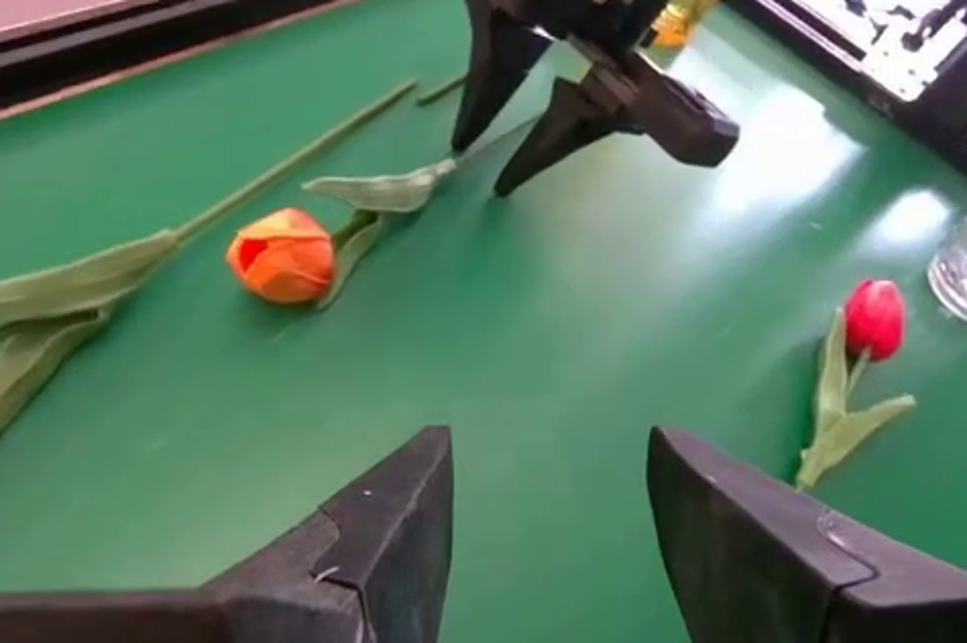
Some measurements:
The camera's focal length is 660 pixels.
Which way should the camera pan to bring the narrow leaf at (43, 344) to the centre of the view, left or right? left
Dragging the narrow leaf to the right in the image: away from the centre or toward the centre? toward the centre
